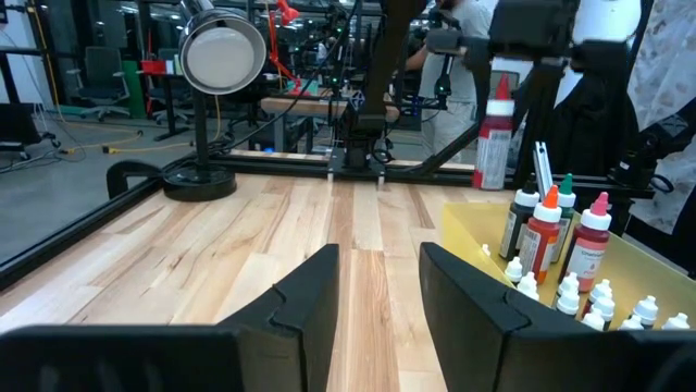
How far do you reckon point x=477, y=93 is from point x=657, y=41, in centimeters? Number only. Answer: 302.6
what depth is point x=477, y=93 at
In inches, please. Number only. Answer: 14.9
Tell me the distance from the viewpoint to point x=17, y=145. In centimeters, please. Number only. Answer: 287.9
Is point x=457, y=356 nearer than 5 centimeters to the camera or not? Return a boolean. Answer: False
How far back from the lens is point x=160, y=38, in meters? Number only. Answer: 3.774
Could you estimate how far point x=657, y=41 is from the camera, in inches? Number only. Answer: 95.6
